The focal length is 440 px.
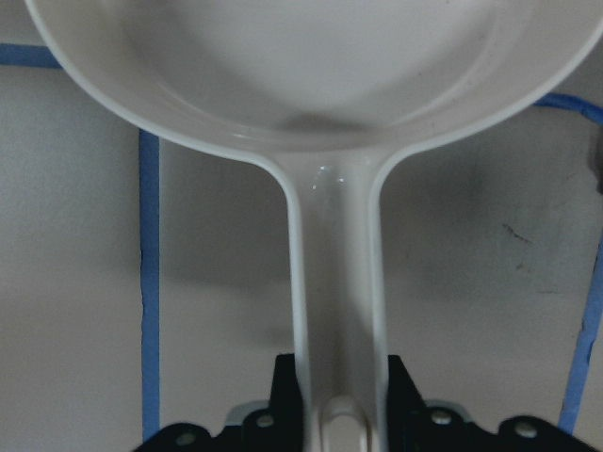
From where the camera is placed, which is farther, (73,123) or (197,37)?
(73,123)

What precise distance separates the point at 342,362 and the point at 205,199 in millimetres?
118

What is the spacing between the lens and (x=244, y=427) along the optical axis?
0.110 metres

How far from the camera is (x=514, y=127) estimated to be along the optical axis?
0.709ft

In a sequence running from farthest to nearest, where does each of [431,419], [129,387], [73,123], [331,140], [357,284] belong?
[129,387] > [73,123] > [331,140] > [357,284] > [431,419]

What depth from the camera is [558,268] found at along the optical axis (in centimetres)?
23.0

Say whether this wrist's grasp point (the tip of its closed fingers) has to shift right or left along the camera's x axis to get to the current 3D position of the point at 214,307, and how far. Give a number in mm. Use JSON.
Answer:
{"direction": "left", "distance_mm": 61}

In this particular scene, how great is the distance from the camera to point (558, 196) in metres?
0.222

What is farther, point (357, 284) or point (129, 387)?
point (129, 387)

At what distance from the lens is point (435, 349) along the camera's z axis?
24.0 cm

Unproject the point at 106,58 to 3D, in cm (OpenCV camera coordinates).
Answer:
(-7.6, -6.5, 16.7)

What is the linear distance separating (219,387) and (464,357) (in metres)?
0.137

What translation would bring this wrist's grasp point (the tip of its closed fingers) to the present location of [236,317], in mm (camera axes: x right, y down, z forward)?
(-49, -9, 77)

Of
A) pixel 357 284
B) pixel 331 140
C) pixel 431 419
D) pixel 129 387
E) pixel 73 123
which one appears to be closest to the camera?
pixel 431 419

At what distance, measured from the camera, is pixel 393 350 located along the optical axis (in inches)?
9.47

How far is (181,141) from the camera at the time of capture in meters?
0.150

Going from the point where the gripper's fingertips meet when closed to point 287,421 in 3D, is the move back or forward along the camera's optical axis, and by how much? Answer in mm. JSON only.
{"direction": "back", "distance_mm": 46}

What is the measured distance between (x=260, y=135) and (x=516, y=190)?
133 mm

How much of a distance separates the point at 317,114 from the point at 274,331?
0.118 metres

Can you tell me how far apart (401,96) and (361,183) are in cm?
6.9

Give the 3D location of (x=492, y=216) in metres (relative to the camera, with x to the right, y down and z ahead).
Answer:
(0.097, -0.006, 0.225)

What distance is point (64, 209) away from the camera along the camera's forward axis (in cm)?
22.6

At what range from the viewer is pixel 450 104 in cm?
18.0

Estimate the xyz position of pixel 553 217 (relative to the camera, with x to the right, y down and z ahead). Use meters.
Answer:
(0.128, -0.006, 0.225)

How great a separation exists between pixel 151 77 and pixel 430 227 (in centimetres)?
15.0

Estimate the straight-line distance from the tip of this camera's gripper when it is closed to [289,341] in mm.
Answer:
82

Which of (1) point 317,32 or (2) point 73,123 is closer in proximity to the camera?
(1) point 317,32
